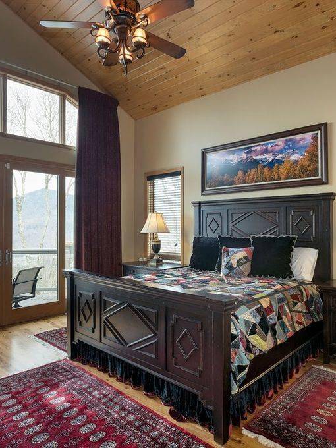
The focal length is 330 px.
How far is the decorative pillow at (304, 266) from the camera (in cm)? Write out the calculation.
Edge pixels: (306, 247), (306, 281)
Real span ≈ 37.1 cm
Span in the image = 281 - 247 = 34 px
Distance = focal length × real span / span in the image = 330 × 37.1 / 34 = 360.1 cm
